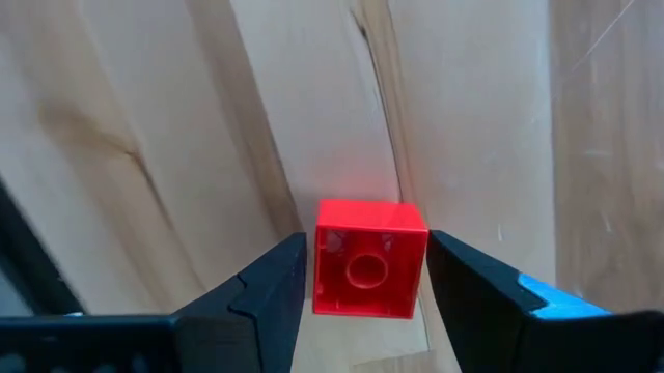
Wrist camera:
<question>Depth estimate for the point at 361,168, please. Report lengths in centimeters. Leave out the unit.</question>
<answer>11.2</answer>
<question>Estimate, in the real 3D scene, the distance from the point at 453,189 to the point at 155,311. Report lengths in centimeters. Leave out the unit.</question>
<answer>12.3</answer>
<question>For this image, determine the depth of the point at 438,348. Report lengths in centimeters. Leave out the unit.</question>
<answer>14.0</answer>
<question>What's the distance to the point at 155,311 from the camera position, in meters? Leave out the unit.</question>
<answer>0.132</answer>
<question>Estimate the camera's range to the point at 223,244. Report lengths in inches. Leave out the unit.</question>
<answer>4.8</answer>
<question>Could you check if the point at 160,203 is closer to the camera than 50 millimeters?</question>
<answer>no</answer>
